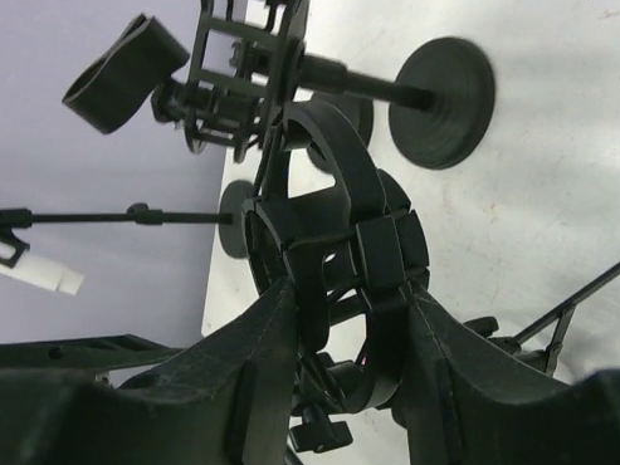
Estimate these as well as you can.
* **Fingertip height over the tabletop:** 0.221 m.
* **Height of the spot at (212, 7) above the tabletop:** 0.214 m.
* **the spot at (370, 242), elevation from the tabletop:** 0.228 m.
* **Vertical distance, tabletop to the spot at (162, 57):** 0.199 m.
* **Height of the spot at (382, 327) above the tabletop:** 0.227 m.
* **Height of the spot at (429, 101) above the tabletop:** 0.020 m.
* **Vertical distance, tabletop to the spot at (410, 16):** 0.000 m.
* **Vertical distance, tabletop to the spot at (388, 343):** 0.224 m.
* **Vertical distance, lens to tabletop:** 0.311 m.
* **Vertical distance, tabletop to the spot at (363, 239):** 0.229 m.
